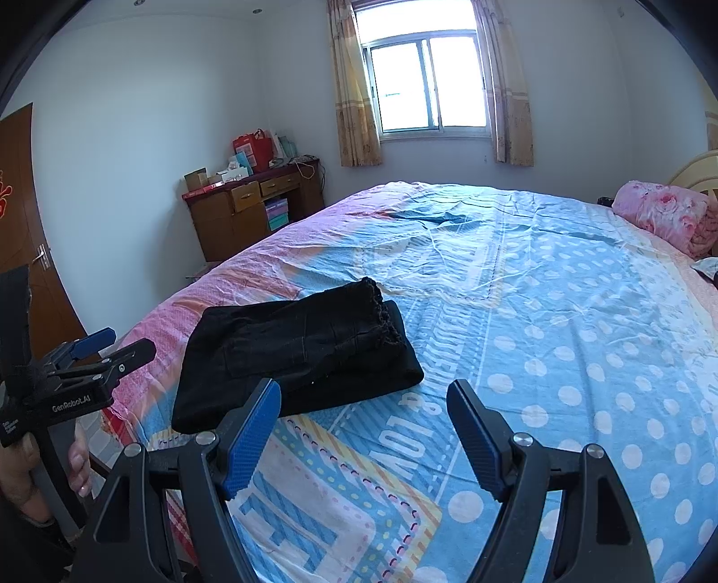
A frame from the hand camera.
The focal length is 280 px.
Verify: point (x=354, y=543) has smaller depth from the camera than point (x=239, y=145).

Yes.

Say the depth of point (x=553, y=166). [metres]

1.54 m.

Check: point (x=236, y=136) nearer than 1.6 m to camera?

No.

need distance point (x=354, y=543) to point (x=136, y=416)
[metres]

0.36 m.

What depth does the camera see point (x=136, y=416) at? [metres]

0.29 m.

